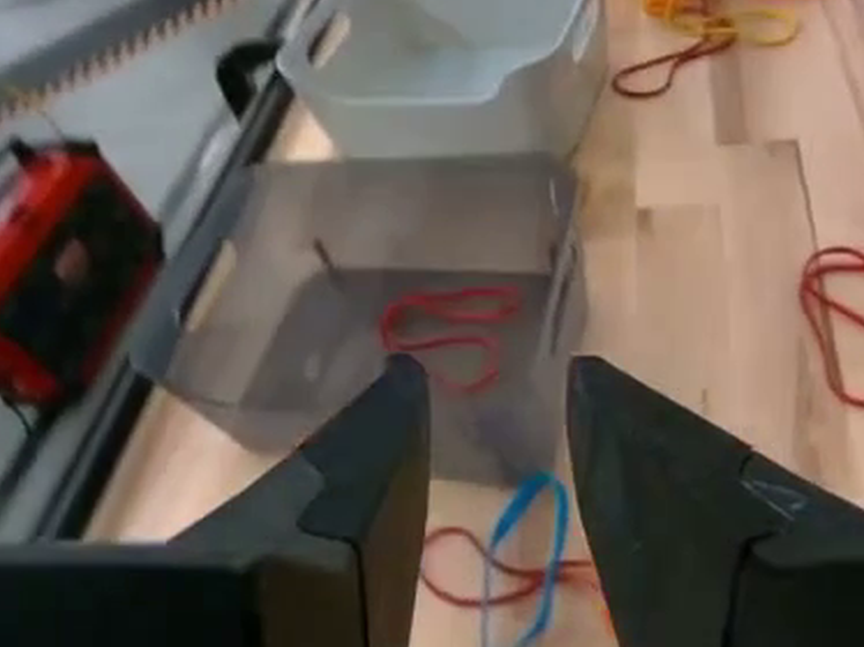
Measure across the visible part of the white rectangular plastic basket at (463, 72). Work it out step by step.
Actual size ≈ 21.1 cm
Edge pixels: (285, 46), (604, 46)
Apparent size = 604 - 285 = 319 px
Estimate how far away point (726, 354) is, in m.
0.342
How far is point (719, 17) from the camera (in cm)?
50.8
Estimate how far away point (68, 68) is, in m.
3.047
